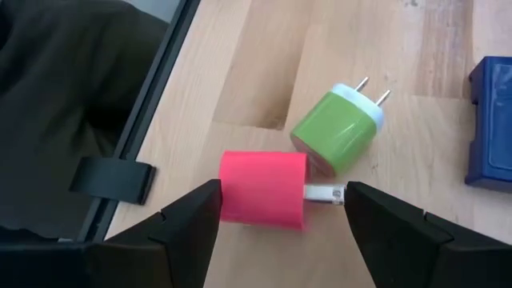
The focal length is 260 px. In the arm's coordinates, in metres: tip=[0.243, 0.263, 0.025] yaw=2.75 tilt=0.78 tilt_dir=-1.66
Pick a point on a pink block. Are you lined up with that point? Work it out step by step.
Pink block: pixel (264, 190)
Going straight down, the gripper lands at: (282, 188)
Gap right in the picture ≈ -0.007 m
Gap up in the picture ≈ -0.001 m
Picture right, in the arm's axes = (cos(yaw), sin(yaw)) = (cos(2.75), sin(2.75)) = (-0.924, 0.382)
Picture up, in the arm's axes = (-sin(yaw), cos(yaw)) = (-0.382, -0.924)
Move = gap right · picture right + gap up · picture up = -0.007 · (-0.924, 0.382) + (-0.001) · (-0.382, -0.924) = (0.007, -0.002) m
Goal = tip + move = (0.243, 0.263) + (0.007, -0.002) = (0.250, 0.261) m
Distance to move = √(0.007² + (-0.002)²) = 0.007 m
Lined up (within 0.02 m)? 0.007 < 0.02, so yes
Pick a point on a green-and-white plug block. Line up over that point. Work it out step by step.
Green-and-white plug block: pixel (336, 127)
Going straight down, the gripper lands at: (282, 188)
Gap right in the picture ≈ 0.025 m
Gap up in the picture ≈ 0.024 m
Picture right, in the arm's axes = (cos(yaw), sin(yaw)) = (cos(2.75), sin(2.75)) = (-0.924, 0.382)
Picture up, in the arm's axes = (-sin(yaw), cos(yaw)) = (-0.382, -0.924)
Move = gap right · picture right + gap up · picture up = 0.025 · (-0.924, 0.382) + 0.024 · (-0.382, -0.924) = (-0.032, -0.013) m
Goal = tip + move = (0.243, 0.263) + (-0.032, -0.013) = (0.211, 0.250) m
Distance to move = √((-0.032)² + (-0.013)²) = 0.035 m
Lined up before moving (within 0.02 m)? 0.035 ≥ 0.02, so no
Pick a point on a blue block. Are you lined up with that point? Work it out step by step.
Blue block: pixel (489, 120)
Going straight down, the gripper lands at: (282, 188)
Gap right in the picture ≈ 0.088 m
Gap up in the picture ≈ 0.026 m
Picture right, in the arm's axes = (cos(yaw), sin(yaw)) = (cos(2.75), sin(2.75)) = (-0.924, 0.382)
Picture up, in the arm's axes = (-sin(yaw), cos(yaw)) = (-0.382, -0.924)
Move = gap right · picture right + gap up · picture up = 0.088 · (-0.924, 0.382) + 0.026 · (-0.382, -0.924) = (-0.091, 0.010) m
Goal = tip + move = (0.243, 0.263) + (-0.091, 0.010) = (0.152, 0.273) m
Distance to move = √((-0.091)² + 0.010²) = 0.092 m
Lined up (within 0.02 m)? 0.092 ≥ 0.02, so no
